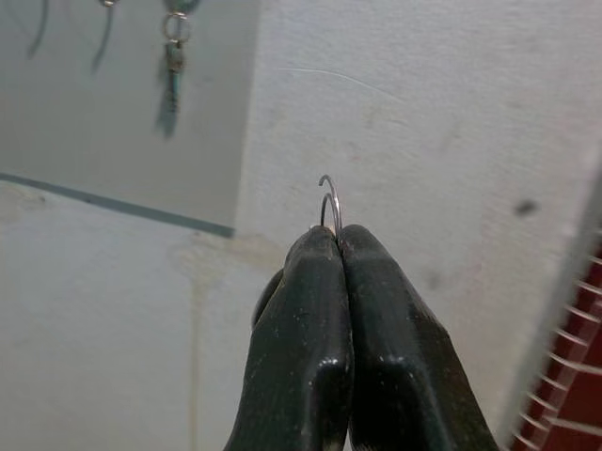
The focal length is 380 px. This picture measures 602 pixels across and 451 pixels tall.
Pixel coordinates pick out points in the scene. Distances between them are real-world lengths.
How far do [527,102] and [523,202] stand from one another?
0.07 meters

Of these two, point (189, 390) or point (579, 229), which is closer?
point (579, 229)

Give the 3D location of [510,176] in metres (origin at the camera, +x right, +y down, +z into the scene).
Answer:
(0.162, -0.034, 0.291)

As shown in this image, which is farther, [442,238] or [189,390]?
[189,390]

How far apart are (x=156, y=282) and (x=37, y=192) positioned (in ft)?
0.50

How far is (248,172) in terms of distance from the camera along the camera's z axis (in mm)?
329

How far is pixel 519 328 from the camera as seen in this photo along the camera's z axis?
321mm

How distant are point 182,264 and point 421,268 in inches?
8.85

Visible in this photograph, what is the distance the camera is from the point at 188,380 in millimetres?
412

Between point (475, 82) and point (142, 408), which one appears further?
point (142, 408)

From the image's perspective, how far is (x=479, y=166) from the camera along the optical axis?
0.963 feet

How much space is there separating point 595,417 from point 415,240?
0.19m

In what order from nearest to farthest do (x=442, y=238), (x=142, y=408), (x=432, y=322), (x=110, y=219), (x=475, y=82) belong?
(x=432, y=322)
(x=475, y=82)
(x=442, y=238)
(x=110, y=219)
(x=142, y=408)

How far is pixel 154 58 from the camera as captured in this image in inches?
12.34

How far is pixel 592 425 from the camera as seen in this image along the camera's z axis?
29.5 cm

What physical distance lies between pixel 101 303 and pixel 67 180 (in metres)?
0.14

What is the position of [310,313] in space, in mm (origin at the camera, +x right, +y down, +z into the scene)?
(2, 15, 62)

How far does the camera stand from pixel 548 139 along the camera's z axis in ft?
0.91

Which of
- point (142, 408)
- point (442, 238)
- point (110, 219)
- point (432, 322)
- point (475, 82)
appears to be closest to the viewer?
point (432, 322)

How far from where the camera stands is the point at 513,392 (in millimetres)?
334

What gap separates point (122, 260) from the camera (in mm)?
385

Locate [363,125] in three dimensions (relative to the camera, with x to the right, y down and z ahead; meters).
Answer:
(0.050, -0.076, 0.302)

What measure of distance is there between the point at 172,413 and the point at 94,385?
0.334 ft
